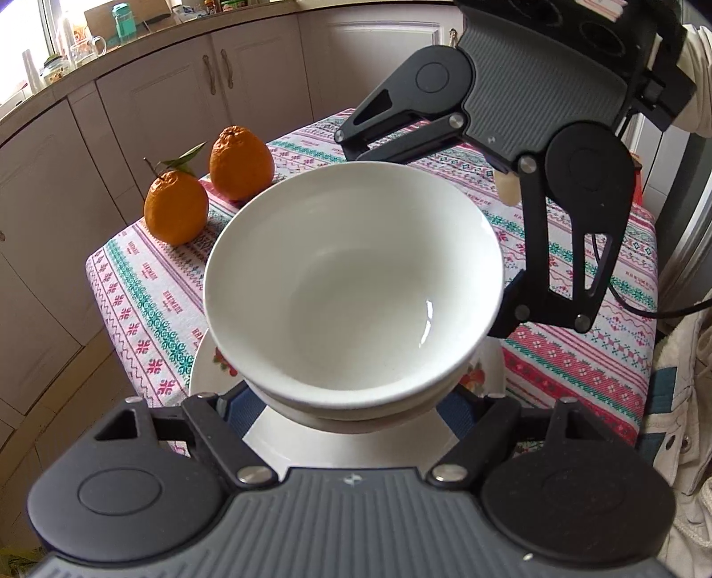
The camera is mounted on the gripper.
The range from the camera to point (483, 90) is 118 mm.
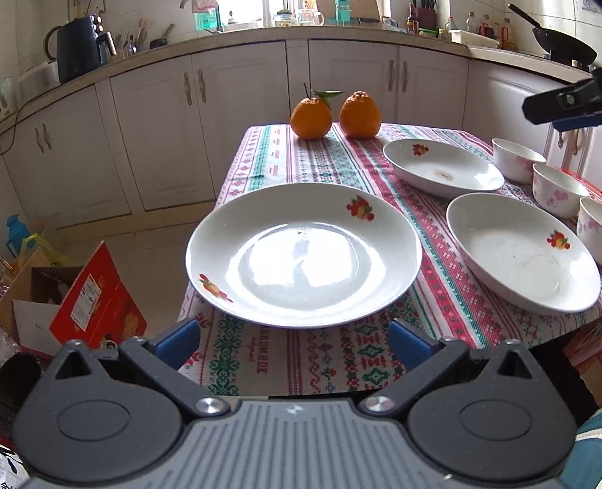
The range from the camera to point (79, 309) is 514 mm.
